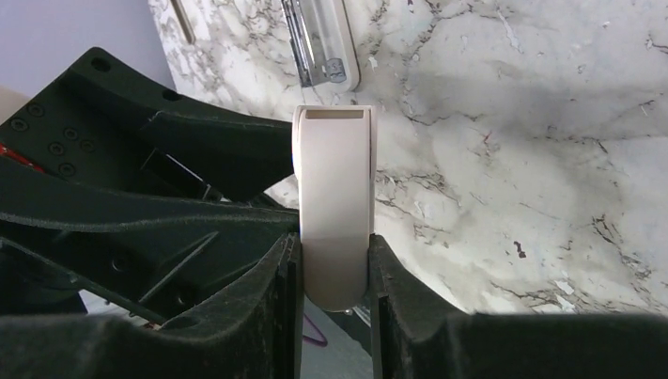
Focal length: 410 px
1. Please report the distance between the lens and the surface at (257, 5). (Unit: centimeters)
About 32.5 centimeters.
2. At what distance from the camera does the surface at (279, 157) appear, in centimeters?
It's about 19.1 centimeters away.
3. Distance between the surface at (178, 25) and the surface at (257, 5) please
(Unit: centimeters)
My estimate is 23.3 centimeters.
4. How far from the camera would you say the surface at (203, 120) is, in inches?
I'd estimate 7.2 inches.
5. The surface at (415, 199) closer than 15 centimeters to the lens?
No
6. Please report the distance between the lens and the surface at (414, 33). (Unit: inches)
Approximately 8.0 inches.
